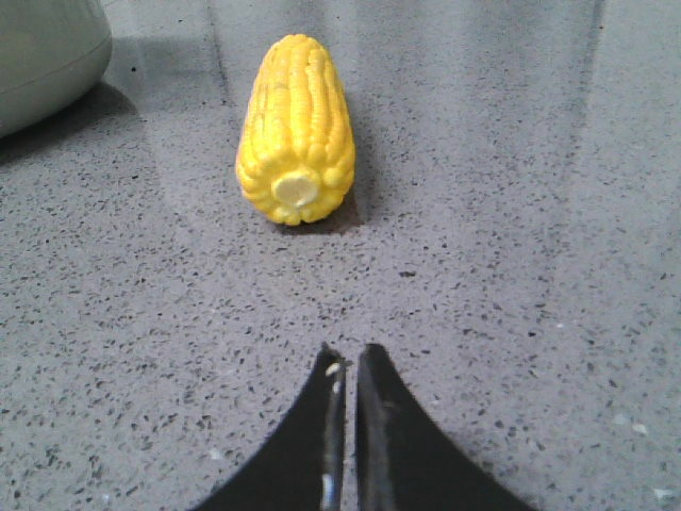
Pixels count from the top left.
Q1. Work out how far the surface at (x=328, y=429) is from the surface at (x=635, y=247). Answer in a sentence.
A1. It comes to 0.168 m.

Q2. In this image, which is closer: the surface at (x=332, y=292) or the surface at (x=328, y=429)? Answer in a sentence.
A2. Pretty sure it's the surface at (x=328, y=429).

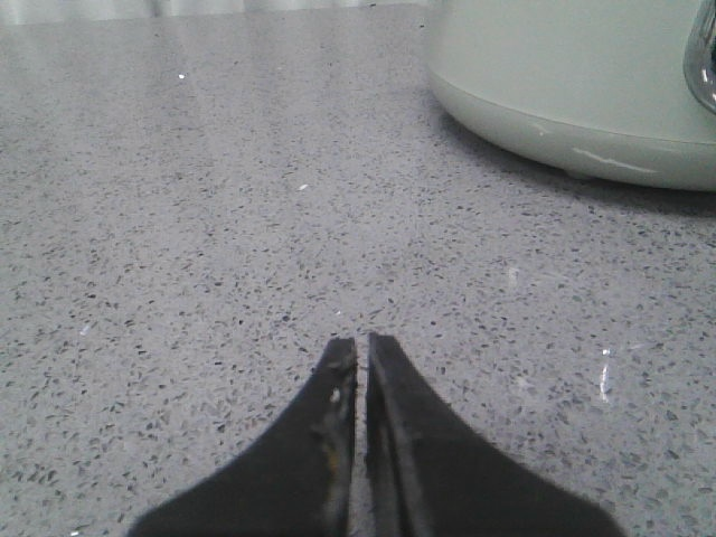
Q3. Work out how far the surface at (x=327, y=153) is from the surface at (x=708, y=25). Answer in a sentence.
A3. It comes to 0.183 m.

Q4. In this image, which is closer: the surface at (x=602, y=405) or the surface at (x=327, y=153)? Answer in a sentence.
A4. Pretty sure it's the surface at (x=602, y=405).

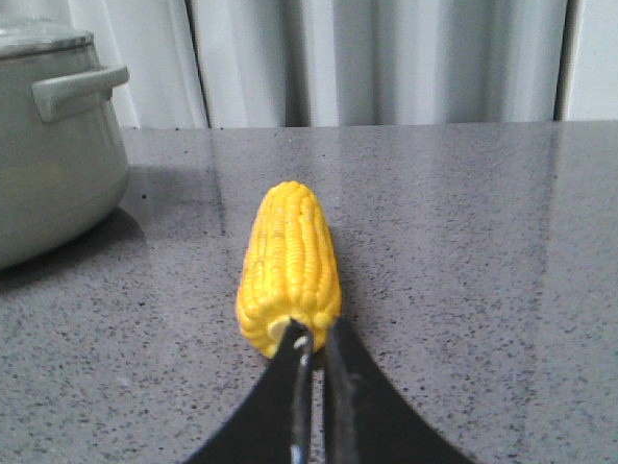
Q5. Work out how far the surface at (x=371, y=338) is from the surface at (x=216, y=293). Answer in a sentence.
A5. It comes to 0.104 m.

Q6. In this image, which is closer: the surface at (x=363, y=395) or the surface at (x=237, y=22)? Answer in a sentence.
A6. Pretty sure it's the surface at (x=363, y=395).

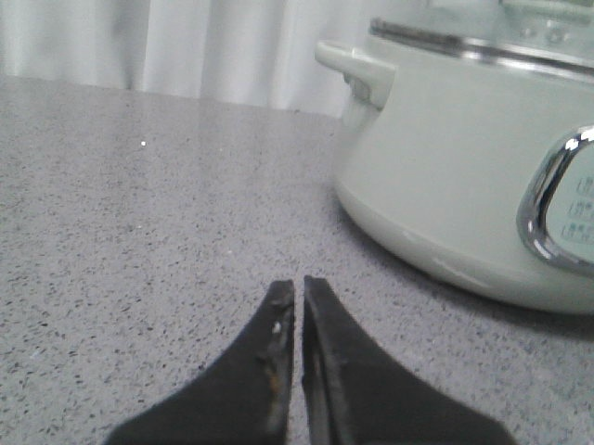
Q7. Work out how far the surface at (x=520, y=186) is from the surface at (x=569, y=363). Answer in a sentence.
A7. It comes to 0.105 m.

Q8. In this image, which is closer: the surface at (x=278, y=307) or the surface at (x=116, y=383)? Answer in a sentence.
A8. Pretty sure it's the surface at (x=278, y=307).

